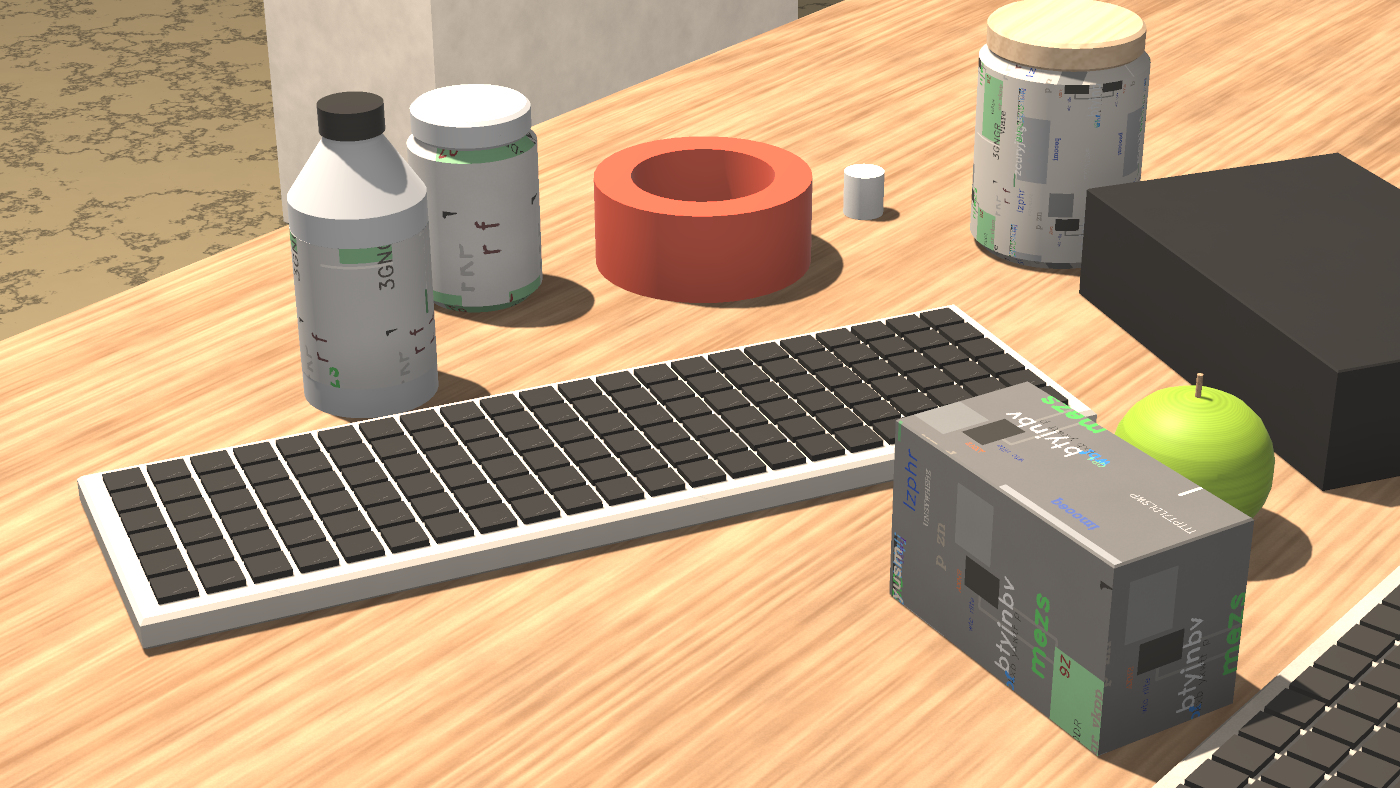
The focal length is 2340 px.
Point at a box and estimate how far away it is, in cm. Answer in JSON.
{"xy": [1069, 564], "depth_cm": 83.2}
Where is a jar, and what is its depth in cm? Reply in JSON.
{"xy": [479, 194], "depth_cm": 115.7}
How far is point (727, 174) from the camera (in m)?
1.268
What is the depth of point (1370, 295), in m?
1.063
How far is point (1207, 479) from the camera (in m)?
0.945
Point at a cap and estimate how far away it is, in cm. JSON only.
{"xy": [863, 191], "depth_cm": 129.1}
